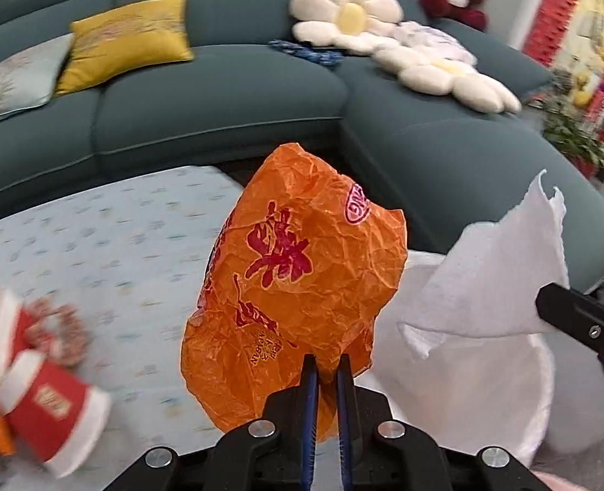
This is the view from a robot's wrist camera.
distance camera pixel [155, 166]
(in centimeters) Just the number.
81

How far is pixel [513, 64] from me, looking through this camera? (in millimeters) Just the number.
1105

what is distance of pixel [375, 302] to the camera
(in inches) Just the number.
4

